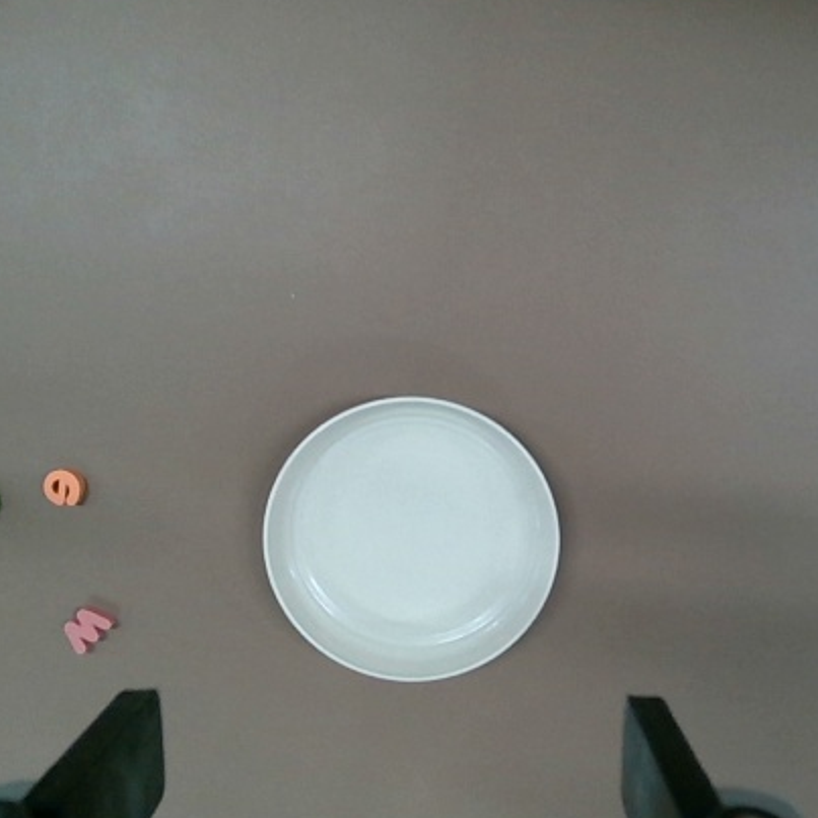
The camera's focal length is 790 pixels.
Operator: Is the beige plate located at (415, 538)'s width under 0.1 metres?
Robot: No.
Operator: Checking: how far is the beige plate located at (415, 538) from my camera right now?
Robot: That's 0.545 metres.
